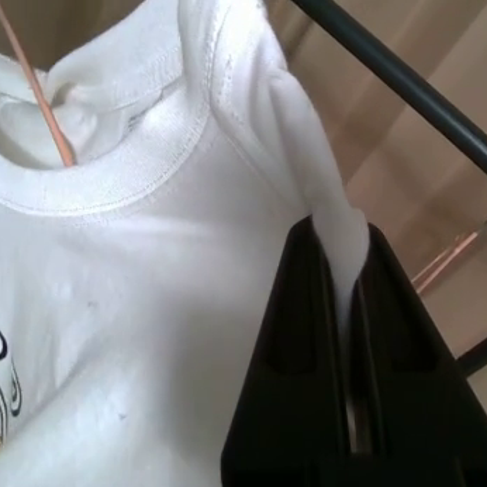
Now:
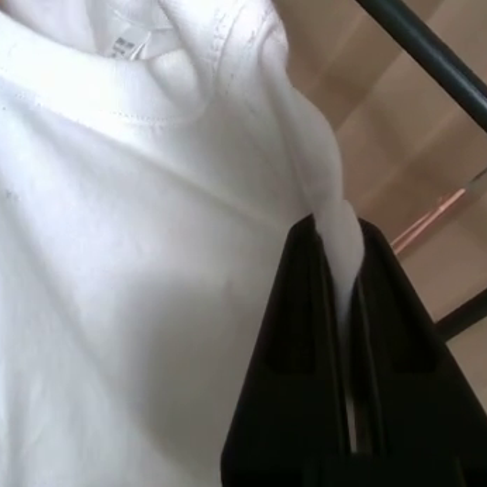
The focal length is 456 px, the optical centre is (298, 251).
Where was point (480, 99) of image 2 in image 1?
[485, 151]
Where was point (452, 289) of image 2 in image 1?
[476, 324]
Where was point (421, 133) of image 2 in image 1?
[437, 174]
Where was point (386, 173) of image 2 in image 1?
[405, 213]
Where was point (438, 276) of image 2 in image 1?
[461, 311]
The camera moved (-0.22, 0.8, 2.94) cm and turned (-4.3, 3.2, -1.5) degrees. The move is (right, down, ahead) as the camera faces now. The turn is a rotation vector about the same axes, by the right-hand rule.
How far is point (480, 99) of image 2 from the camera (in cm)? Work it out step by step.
In image 1: (485, 151)
Lens distortion: small
With the camera's turn undone = (485, 151) rotated by (4.3, -3.2, 1.5) degrees = (462, 122)
Shift in y = 122 − 99 = 23 px
Pixels from centre = 122 − 251 = -129 px
Depth = (focal length × move down − pixels from centre × move ahead) / shift = (456 × 0.8 − (-129) × 2.94) / 23 = (364.8 − (-379.26)) / 23 = 744.06 / 23 = 32.4 cm
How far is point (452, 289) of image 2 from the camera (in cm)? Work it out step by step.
In image 1: (476, 324)
Lens distortion: small
With the camera's turn undone = (476, 324) rotated by (4.3, -3.2, 1.5) degrees = (444, 292)
Shift in x = 444 − 452 = -8 px, too small to triangulate
Depth ≈ 66.0 cm
